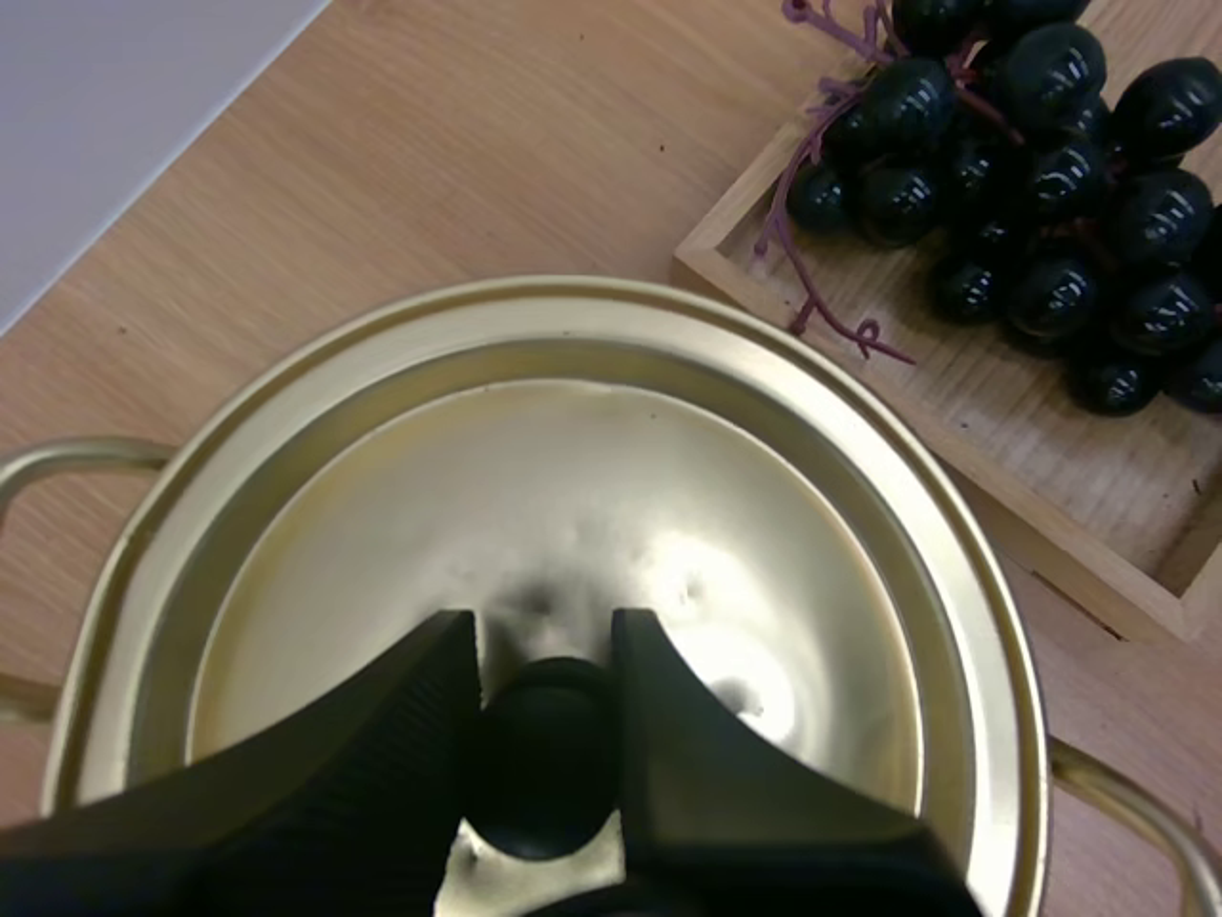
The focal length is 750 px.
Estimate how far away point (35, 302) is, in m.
0.22
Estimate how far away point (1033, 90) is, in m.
0.16
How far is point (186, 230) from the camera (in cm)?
22.8
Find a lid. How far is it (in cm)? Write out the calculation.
Location: (537, 453)
Edges: (132, 520), (1015, 621)
Size in pixels = √((1015 - 132)² + (621 - 520)²) = 889 px
Real size ≈ 16.3 cm
Distance = focal length · real size / size in pixels = 750 · 16.3 / 889 = 13.8 cm
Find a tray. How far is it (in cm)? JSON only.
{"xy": [1104, 505], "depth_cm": 20.1}
